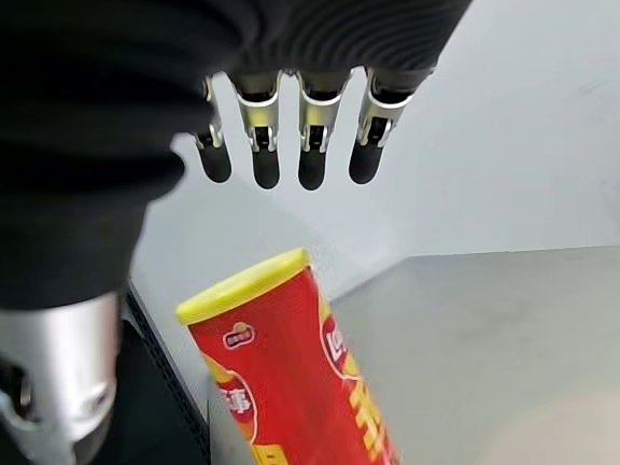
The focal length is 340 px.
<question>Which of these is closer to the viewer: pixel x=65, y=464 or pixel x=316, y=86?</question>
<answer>pixel x=65, y=464</answer>
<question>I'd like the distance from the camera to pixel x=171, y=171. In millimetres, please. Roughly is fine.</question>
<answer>59 mm</answer>
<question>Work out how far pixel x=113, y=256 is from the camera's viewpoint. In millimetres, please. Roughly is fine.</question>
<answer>61 mm</answer>
